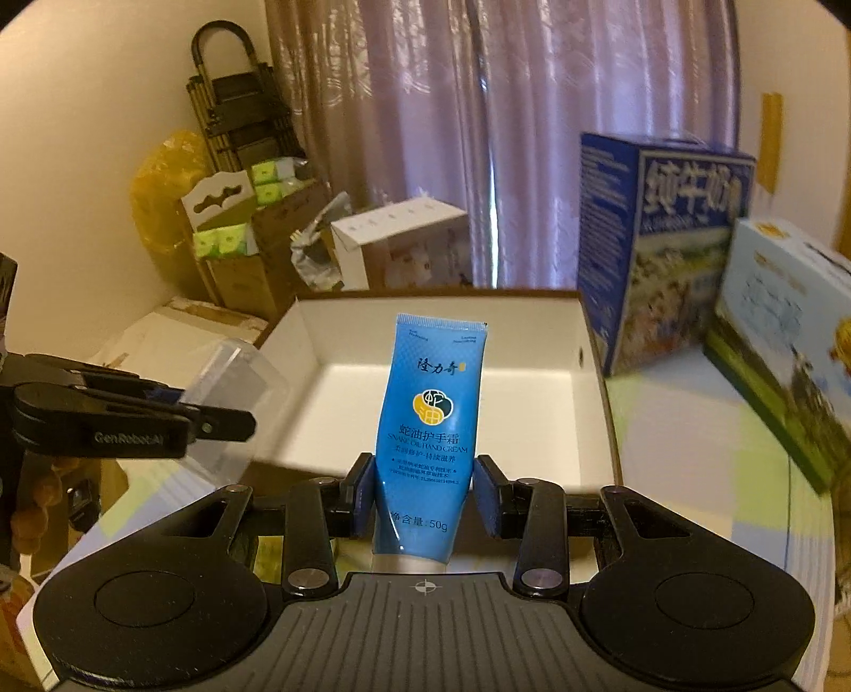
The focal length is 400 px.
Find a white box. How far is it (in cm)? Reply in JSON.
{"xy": [412, 244], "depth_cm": 55.5}
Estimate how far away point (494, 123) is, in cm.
117.3
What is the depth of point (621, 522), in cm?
7.1
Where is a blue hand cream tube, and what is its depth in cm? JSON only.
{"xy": [430, 412], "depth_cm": 15.2}
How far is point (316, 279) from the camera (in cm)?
113.2
